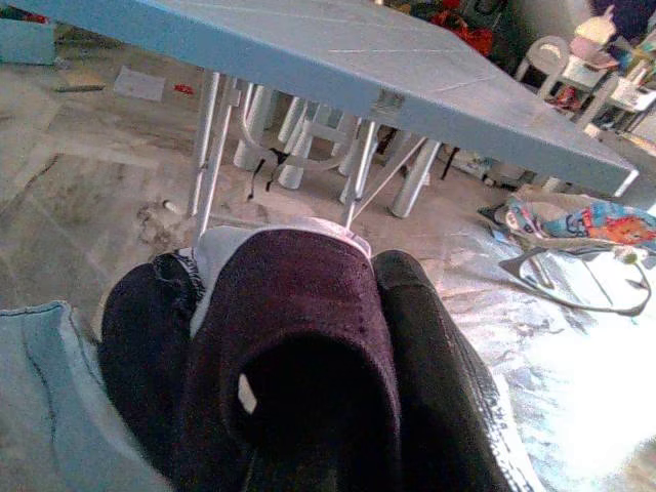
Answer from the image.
spatial distance the surface at (455,136) to the surface at (101,273): 88 cm
further back: the surface at (283,249) or the surface at (293,30): the surface at (293,30)
the surface at (455,136) depth from viewpoint: 50 cm
the surface at (101,273) depth: 100 cm
distance camera to the surface at (156,187): 132 cm
